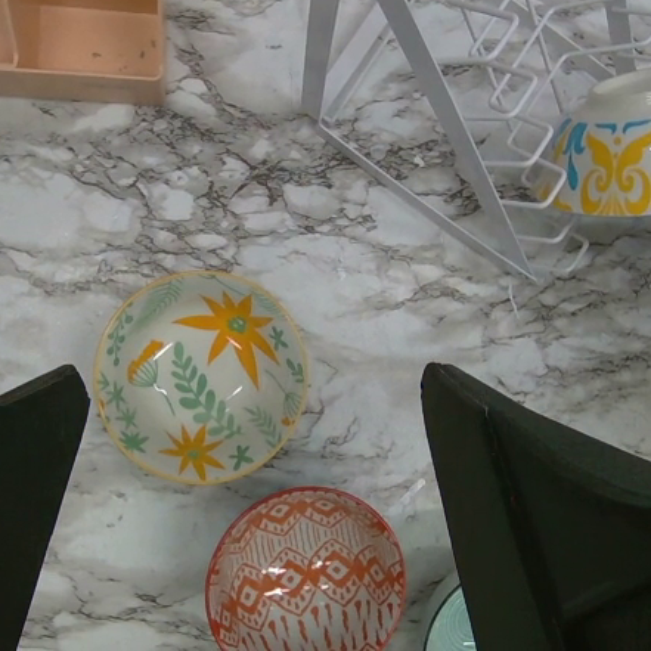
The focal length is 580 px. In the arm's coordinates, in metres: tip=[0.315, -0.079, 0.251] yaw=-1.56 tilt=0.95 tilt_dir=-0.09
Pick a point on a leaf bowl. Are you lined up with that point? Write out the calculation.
Leaf bowl: at (198, 375)
Going straight down, the gripper lands at: (218, 356)
Offset right in the picture ≈ -0.012 m
Offset up in the picture ≈ -0.013 m
Picture right, in the arm's axes = (cos(yaw), sin(yaw)) = (cos(-1.56), sin(-1.56)) = (0.011, -1.000)
Picture up, in the arm's axes = (-sin(yaw), cos(yaw)) = (1.000, 0.011)
Move = offset right × picture right + offset up × picture up = -0.012 × (0.011, -1.000) + (-0.013) × (1.000, 0.011) = (-0.013, 0.012) m
New position = tip + move = (0.315, -0.079) + (-0.013, 0.012) = (0.302, -0.067) m
Length of the move = √((-0.013)² + 0.012²) = 0.018 m
Lined up (within 0.02 m)? 0.018 < 0.02, so yes
